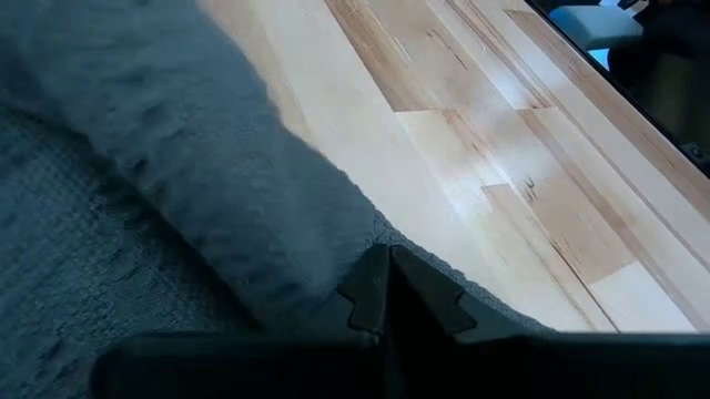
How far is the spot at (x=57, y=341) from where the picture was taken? 85 millimetres
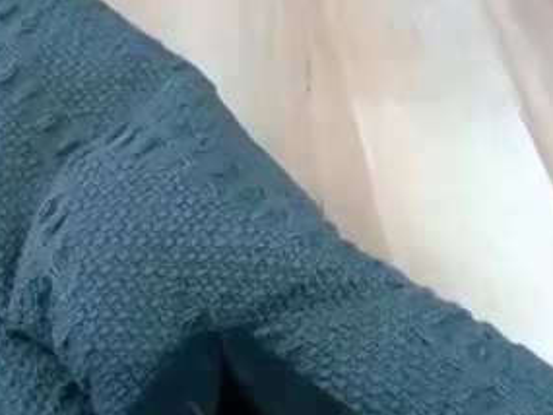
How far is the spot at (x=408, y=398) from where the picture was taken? 101 millimetres
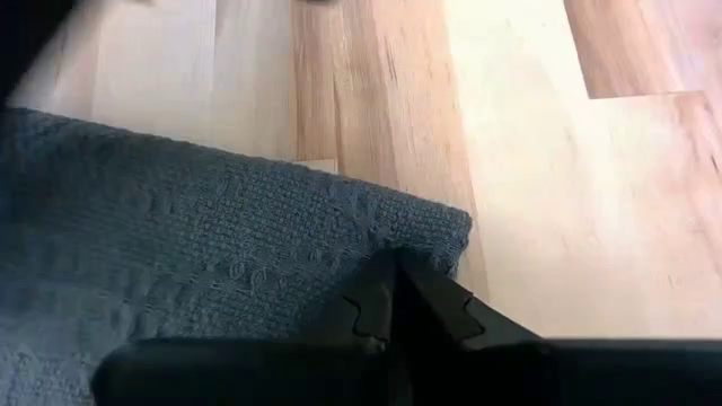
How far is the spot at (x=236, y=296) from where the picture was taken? 106 millimetres
